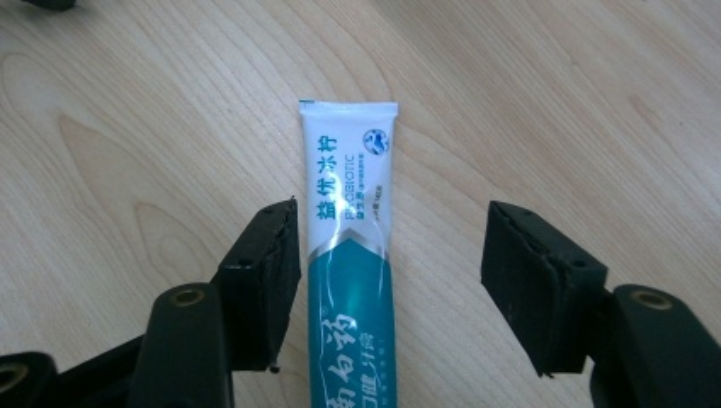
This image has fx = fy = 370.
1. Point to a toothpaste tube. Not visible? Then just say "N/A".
(354, 255)
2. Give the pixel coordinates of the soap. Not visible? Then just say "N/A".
N/A
